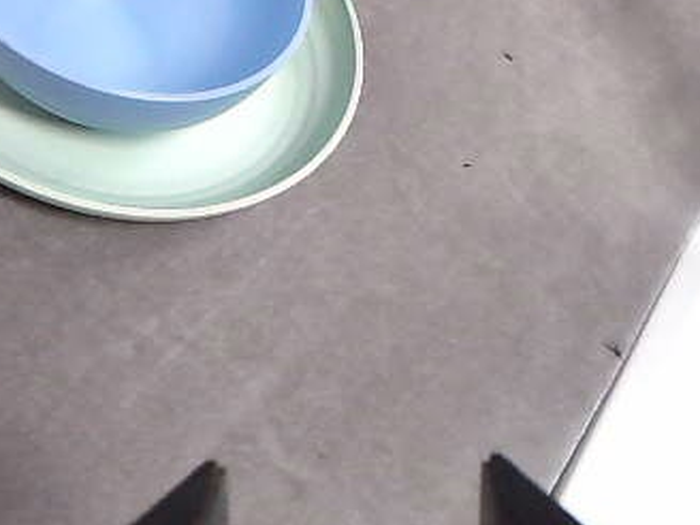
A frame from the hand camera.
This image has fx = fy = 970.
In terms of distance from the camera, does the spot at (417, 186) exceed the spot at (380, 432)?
yes
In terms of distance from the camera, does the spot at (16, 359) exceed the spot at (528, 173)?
no
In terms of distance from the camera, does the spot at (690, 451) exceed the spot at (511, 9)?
no
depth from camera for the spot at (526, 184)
45.7 cm
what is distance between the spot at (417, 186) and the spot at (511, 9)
14.1 cm
